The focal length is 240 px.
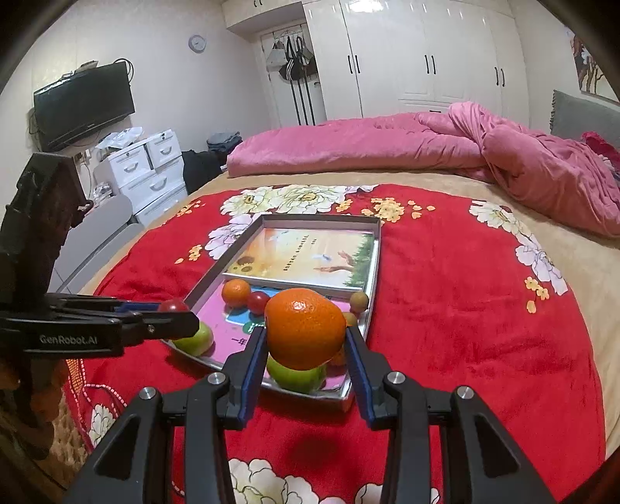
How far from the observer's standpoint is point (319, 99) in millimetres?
2618

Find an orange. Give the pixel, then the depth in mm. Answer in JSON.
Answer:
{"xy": [305, 328], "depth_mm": 98}

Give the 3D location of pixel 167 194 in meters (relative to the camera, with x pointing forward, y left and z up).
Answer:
(1.336, 0.936, 0.513)

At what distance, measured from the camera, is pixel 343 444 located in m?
0.16

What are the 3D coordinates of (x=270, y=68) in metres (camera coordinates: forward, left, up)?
(2.417, 0.529, 2.857)

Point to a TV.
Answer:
(83, 105)

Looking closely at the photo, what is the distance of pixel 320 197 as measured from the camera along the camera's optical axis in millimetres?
518

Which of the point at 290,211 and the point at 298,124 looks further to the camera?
the point at 298,124

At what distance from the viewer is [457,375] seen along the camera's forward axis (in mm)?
182

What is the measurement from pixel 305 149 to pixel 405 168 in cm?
33.1

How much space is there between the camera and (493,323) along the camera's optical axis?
0.20 meters

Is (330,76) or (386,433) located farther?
(330,76)

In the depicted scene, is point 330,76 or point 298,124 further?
point 298,124

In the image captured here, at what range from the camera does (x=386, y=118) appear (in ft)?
3.17

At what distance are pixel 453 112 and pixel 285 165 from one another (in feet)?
2.39

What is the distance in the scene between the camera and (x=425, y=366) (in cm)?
19.6

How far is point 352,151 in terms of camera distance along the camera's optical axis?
0.66 meters

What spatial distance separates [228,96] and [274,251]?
9.224ft

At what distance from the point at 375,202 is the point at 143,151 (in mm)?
1482
